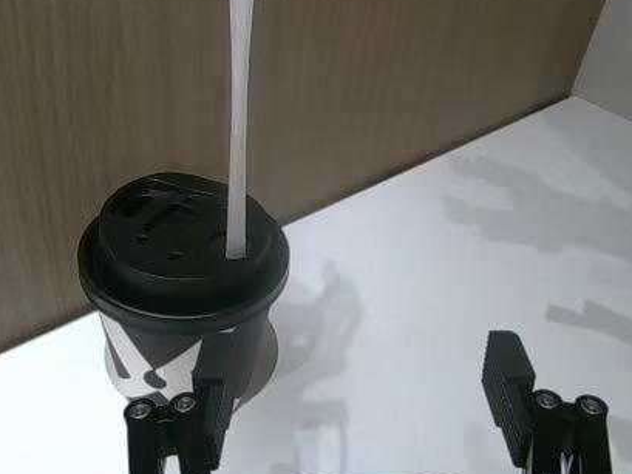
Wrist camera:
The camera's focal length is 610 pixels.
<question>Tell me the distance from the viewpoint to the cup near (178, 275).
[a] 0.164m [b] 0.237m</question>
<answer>[b]</answer>
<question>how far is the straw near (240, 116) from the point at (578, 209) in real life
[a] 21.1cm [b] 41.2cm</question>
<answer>[b]</answer>
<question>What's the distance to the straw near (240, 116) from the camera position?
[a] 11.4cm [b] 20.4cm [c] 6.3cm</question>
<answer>[b]</answer>
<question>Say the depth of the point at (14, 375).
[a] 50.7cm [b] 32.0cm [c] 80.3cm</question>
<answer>[b]</answer>
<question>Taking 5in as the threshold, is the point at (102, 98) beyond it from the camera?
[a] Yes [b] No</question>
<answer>[a]</answer>
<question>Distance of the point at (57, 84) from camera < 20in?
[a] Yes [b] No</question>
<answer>[a]</answer>
